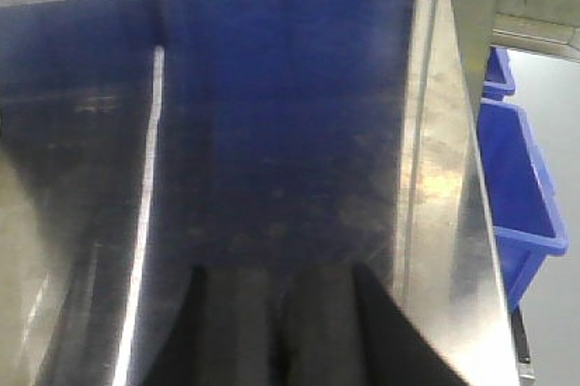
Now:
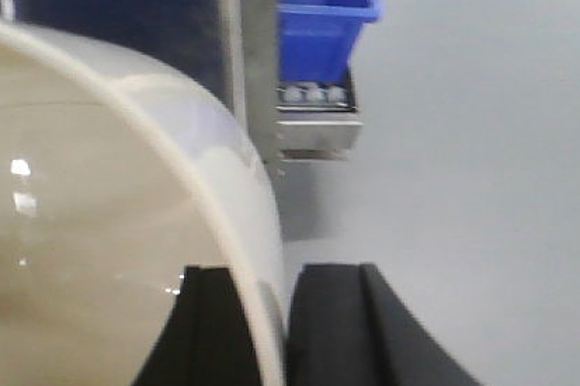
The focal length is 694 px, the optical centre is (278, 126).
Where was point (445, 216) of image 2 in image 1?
out of view
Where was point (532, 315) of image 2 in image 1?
out of view
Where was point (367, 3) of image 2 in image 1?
[550, 232]
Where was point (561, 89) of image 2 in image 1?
out of view
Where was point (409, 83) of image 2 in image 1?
out of view
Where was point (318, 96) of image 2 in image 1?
hidden
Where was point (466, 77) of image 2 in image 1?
out of view
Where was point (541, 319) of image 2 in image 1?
out of view
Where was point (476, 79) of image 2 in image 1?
out of view
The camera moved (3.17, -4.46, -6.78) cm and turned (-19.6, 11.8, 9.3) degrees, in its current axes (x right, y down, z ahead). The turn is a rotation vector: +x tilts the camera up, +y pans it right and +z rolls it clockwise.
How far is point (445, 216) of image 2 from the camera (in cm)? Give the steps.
Match in image 1: out of view, so can't triangulate
Depth ~ 123.0 cm
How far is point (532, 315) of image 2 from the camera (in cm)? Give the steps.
Match in image 1: out of view, so can't triangulate
Depth ~ 113.2 cm
